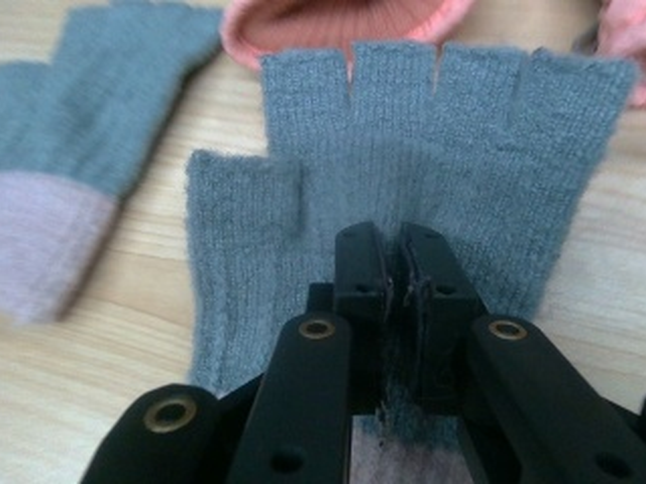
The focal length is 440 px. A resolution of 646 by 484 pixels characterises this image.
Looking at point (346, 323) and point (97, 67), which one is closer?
point (346, 323)

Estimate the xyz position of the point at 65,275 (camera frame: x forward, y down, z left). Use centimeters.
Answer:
(15.7, 1.2, 9.0)

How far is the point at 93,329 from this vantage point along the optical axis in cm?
16.2

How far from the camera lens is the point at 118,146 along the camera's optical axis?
0.579ft

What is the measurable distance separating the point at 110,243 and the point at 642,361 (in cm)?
18.6

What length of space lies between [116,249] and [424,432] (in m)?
0.137

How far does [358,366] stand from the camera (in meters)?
0.076

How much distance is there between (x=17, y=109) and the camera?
20.2cm

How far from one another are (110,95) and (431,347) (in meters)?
0.179

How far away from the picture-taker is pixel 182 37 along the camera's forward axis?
0.639ft

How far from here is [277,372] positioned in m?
0.060

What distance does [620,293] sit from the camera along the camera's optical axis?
12.9 cm

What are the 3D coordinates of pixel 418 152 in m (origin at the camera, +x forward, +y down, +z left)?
(0.100, -0.021, -0.022)

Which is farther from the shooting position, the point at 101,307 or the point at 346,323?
the point at 101,307

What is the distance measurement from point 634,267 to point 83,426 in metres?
0.185

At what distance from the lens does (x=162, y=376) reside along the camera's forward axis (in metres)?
0.149

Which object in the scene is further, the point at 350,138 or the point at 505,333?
the point at 350,138

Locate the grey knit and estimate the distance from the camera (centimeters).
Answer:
(410,164), 10.0 centimeters
